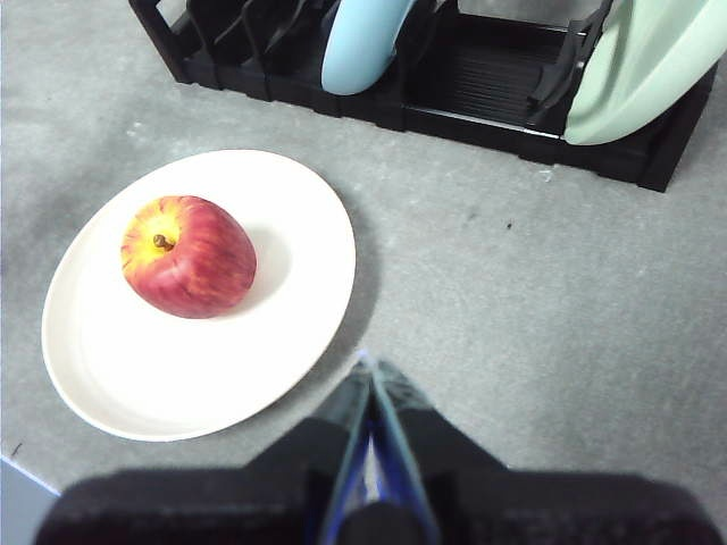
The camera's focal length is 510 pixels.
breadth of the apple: 76 millimetres.
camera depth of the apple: 278 millimetres.
